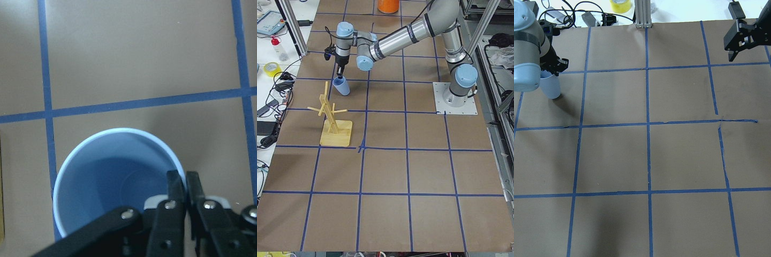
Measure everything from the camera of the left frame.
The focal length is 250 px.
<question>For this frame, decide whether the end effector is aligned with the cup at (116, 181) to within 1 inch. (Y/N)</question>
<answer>N</answer>
